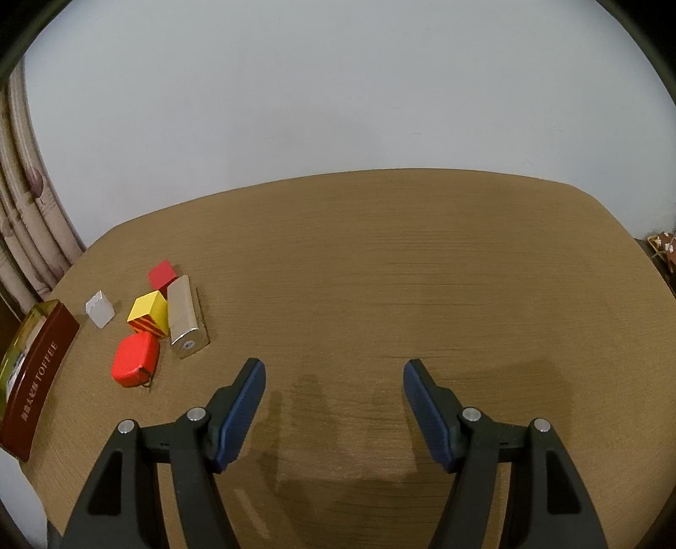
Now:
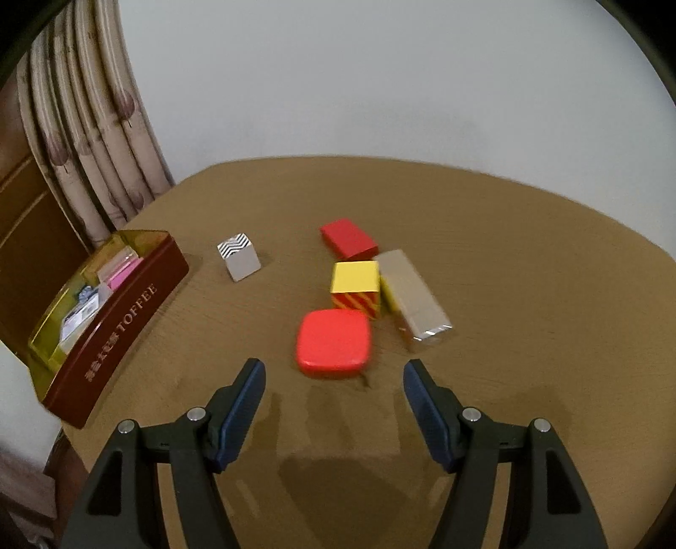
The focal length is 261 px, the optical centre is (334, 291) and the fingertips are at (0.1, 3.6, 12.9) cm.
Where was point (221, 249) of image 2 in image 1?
[87, 306]
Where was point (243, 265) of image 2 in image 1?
[102, 316]
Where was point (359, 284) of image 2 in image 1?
[143, 310]
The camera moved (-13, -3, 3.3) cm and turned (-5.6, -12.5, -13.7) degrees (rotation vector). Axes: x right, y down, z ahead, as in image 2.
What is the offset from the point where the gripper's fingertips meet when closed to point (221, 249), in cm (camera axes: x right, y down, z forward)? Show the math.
In image 1: (87, 306)
Lens distortion: too large to triangulate
Depth by eye ≈ 22.9 cm
Right of the camera ≈ -10.7 cm
Down from the camera ≈ -4.0 cm
From the fingertips = (right, down, depth) − fingertips = (-10.7, -4.0, 22.9) − (0.1, 3.6, 12.9) = (-10.8, -7.6, 10.0) cm
Between the fingers? no
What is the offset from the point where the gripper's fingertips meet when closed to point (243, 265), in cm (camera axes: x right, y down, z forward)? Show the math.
In image 1: (102, 316)
Lens distortion: too large to triangulate
Depth by eye ≈ 22.6 cm
Right of the camera ≈ -8.2 cm
Down from the camera ≈ -2.3 cm
From the fingertips = (right, down, depth) − fingertips = (-8.2, -2.3, 22.6) − (0.1, 3.6, 12.9) = (-8.3, -5.9, 9.7) cm
Between the fingers? no
